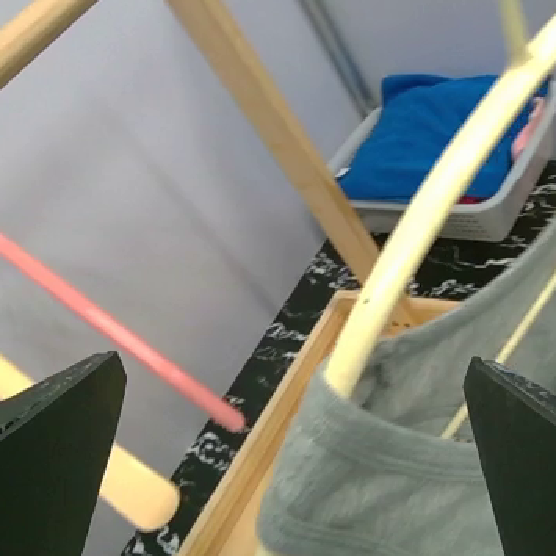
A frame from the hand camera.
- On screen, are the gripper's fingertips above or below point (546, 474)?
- Above
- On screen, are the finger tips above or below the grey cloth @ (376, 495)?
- Above
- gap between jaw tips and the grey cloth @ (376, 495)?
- Approximately 2.9 inches
